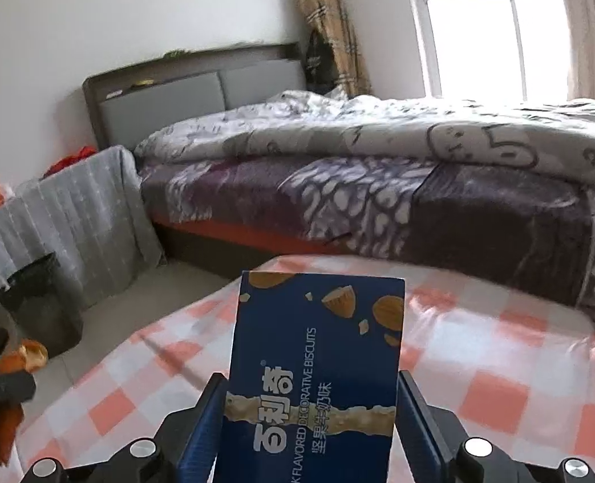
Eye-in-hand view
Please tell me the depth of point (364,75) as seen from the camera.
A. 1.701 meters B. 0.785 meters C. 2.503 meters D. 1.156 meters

C

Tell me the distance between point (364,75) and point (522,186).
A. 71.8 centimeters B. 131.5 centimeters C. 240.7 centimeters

C

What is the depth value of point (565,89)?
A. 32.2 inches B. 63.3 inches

B

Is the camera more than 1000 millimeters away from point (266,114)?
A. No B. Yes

B

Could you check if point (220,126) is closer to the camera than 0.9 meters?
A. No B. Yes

A

